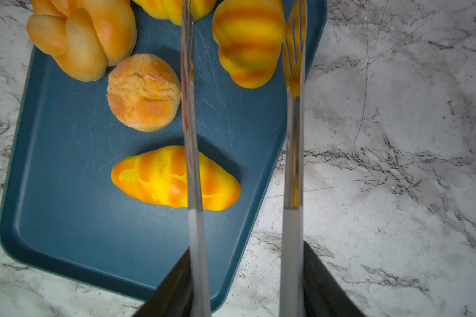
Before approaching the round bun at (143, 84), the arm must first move 9.3cm left and 6.9cm up.
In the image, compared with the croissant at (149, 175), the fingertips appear lower.
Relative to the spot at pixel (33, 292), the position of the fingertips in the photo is higher.
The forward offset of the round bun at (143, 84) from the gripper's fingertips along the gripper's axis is 10.2cm.
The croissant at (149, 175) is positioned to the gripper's left.
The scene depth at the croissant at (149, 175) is 16.5cm.
